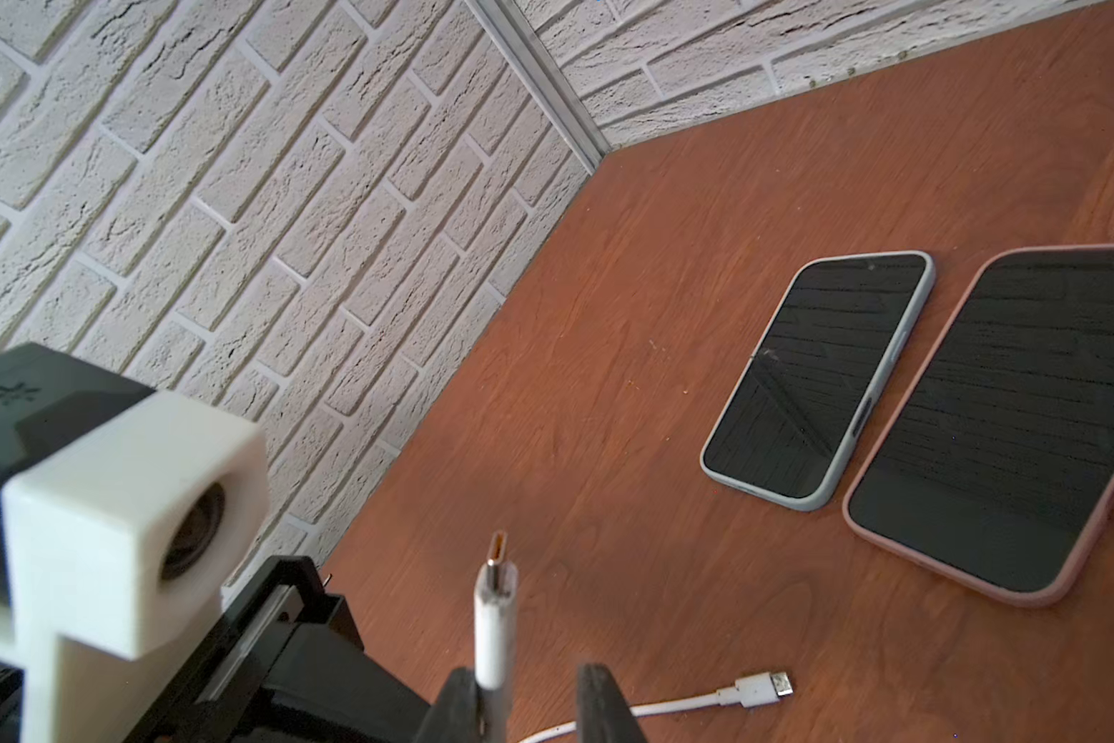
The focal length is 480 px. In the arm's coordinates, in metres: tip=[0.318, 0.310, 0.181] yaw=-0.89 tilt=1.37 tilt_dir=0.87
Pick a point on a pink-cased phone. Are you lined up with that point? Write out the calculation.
Pink-cased phone: at (1031, 600)
Spot straight below the gripper: (536, 695)
Error right in the picture ≈ 0.095 m
Error up in the picture ≈ 0.054 m
Picture right, in the arm's axes = (cos(yaw), sin(yaw)) = (cos(-0.89), sin(-0.89)) = (0.629, -0.777)
Picture up, in the arm's axes = (-sin(yaw), cos(yaw)) = (0.777, 0.629)
Move = error right · picture right + error up · picture up = 0.095 · (0.629, -0.777) + 0.054 · (0.777, 0.629) = (0.102, -0.040) m
Target = tip + move = (0.318, 0.310) + (0.102, -0.040) = (0.420, 0.270) m
Length of the move = √(0.102² + (-0.040)²) = 0.110 m
Lined up (within 0.02 m)? 0.110 ≥ 0.02, so no
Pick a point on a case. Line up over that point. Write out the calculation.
Case: at (816, 498)
Spot straight below the gripper: (536, 695)
Error right in the picture ≈ 0.048 m
Error up in the picture ≈ 0.119 m
Picture right, in the arm's axes = (cos(yaw), sin(yaw)) = (cos(-0.89), sin(-0.89)) = (0.629, -0.777)
Picture up, in the arm's axes = (-sin(yaw), cos(yaw)) = (0.777, 0.629)
Move = error right · picture right + error up · picture up = 0.048 · (0.629, -0.777) + 0.119 · (0.777, 0.629) = (0.123, 0.038) m
Target = tip + move = (0.318, 0.310) + (0.123, 0.038) = (0.441, 0.348) m
Length of the move = √(0.123² + 0.038²) = 0.129 m
Lined up before the move (within 0.02 m)? 0.129 ≥ 0.02, so no
